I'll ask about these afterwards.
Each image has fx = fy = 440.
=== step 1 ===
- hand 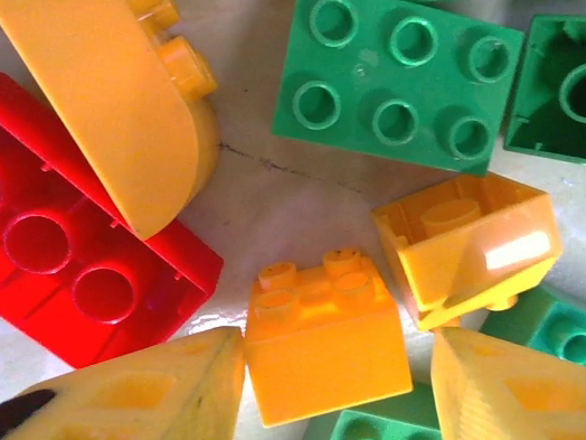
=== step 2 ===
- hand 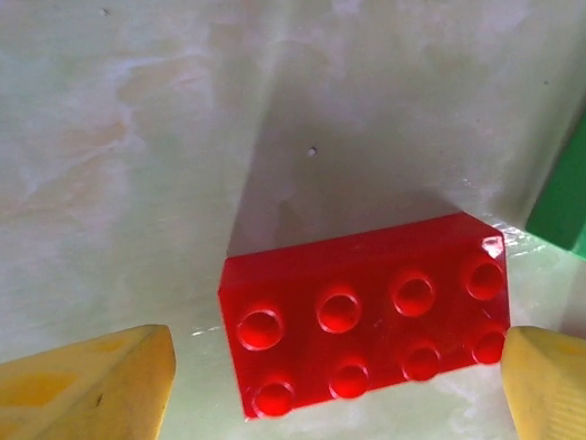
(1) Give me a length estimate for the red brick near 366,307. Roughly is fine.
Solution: 6 cm
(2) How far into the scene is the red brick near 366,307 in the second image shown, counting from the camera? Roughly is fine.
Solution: 9 cm
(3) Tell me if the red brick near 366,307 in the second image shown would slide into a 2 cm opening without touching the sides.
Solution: No
